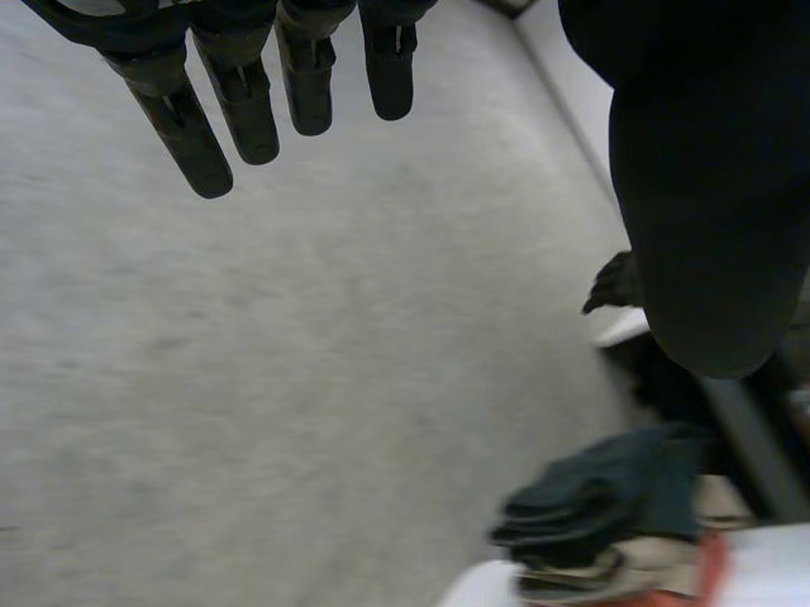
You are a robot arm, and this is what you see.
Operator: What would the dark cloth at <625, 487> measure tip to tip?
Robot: It comes to about 0.227 m.
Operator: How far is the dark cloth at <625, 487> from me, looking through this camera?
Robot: It's about 0.508 m away.
